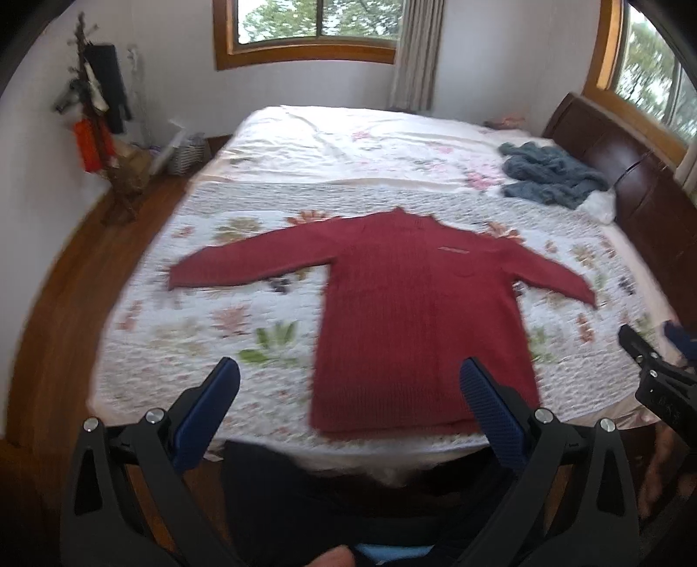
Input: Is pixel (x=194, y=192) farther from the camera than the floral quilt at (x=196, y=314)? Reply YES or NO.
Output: YES
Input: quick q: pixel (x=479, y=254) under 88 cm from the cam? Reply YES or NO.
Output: YES
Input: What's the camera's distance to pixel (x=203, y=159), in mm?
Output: ~1852 mm
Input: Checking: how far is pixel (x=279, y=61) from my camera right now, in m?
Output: ~1.456 m
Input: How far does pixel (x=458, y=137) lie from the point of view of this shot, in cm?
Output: ~121.8 cm
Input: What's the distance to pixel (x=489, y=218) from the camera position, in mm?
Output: ~791 mm
